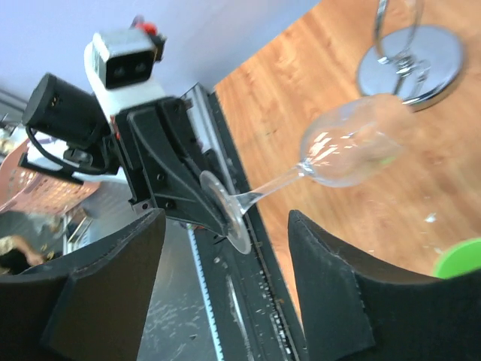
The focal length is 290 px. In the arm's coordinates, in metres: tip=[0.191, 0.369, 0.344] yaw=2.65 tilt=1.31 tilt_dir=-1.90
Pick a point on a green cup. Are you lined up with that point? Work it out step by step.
Green cup: at (461, 259)
Where the gripper would land if lowered vertically: (360, 270)
Error right in the image ≈ 0.107 m
Error up in the image ≈ -0.009 m, after correcting for the viewing angle (in raw pixels, the point is above the landing spot)
Image right, in the arm's axes = (cos(yaw), sin(yaw)) = (cos(2.65), sin(2.65)) = (-0.882, 0.472)
Image up, in the arm's axes = (-sin(yaw), cos(yaw)) = (-0.472, -0.882)
Move = error right * image right + error up * image up = 0.107 * (-0.882, 0.472) + (-0.009) * (-0.472, -0.882) = (-0.090, 0.058) m
New position = tip + move = (0.191, 0.369) + (-0.090, 0.058) = (0.101, 0.427) m
Distance to move = sqrt((-0.090)^2 + 0.058^2) = 0.107 m
Lined up (within 0.02 m)? 0.107 >= 0.02, so no
